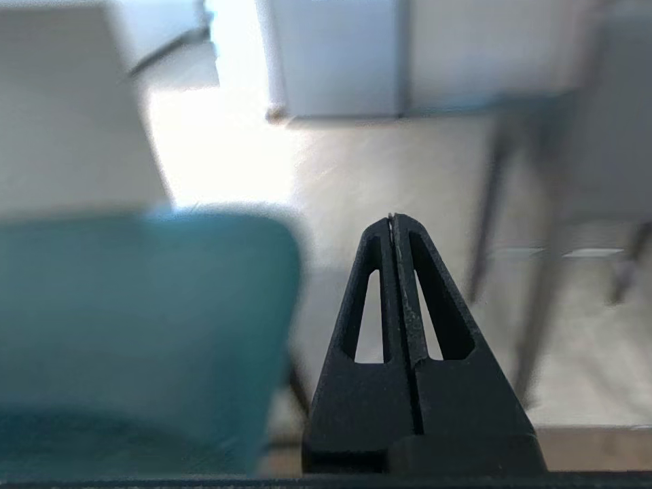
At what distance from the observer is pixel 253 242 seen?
459mm

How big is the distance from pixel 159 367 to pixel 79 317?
10.2 centimetres

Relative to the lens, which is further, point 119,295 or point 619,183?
point 619,183

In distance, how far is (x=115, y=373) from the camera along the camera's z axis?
331 mm

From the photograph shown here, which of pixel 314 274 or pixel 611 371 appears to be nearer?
pixel 611 371

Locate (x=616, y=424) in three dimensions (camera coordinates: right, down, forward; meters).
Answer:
(0.645, 0.399, 0.920)

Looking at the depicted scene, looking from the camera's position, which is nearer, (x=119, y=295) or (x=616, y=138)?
(x=119, y=295)

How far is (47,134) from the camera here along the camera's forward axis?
3.116 ft

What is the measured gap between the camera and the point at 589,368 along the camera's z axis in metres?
1.047

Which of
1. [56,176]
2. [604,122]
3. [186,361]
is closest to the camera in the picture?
[186,361]

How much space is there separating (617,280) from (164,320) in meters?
1.394

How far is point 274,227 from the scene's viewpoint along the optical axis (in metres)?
0.482

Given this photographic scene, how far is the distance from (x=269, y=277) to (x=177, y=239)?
0.116 metres

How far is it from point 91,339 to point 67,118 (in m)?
0.841

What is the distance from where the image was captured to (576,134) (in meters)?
0.526

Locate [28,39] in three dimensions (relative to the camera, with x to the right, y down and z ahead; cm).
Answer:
(-58.3, -40.4, 89.8)

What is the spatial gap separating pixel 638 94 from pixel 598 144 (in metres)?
0.069

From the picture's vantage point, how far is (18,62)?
34.56 inches

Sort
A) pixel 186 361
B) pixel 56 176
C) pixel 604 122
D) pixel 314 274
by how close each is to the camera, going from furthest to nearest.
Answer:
pixel 314 274
pixel 56 176
pixel 604 122
pixel 186 361

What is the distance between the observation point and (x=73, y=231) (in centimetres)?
50.1

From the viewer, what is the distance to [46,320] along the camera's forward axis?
0.387 meters

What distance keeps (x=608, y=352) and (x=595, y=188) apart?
2.398ft

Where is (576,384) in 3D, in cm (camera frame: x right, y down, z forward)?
(60.6, 33.8, 101.4)
